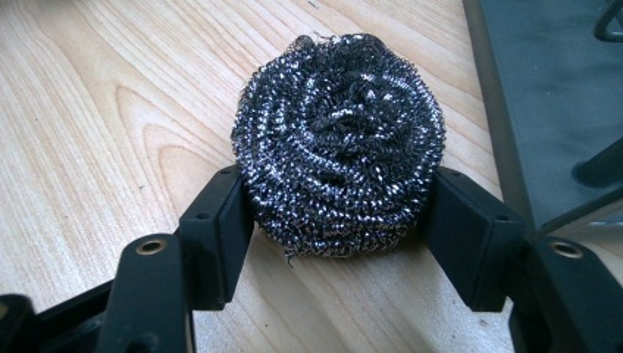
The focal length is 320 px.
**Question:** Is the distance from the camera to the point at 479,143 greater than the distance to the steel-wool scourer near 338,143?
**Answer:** yes

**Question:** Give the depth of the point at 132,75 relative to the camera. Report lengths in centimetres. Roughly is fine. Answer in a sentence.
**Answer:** The z-distance from the camera to the point at 132,75 is 15 cm.

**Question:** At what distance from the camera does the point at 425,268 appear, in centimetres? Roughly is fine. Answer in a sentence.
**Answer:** The point at 425,268 lies at roughly 10 cm from the camera.

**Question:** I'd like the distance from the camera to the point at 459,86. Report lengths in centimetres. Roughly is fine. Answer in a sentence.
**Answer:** The point at 459,86 appears at a camera distance of 14 cm.

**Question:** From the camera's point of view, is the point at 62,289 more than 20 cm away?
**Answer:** no

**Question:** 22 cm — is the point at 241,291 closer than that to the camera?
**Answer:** yes

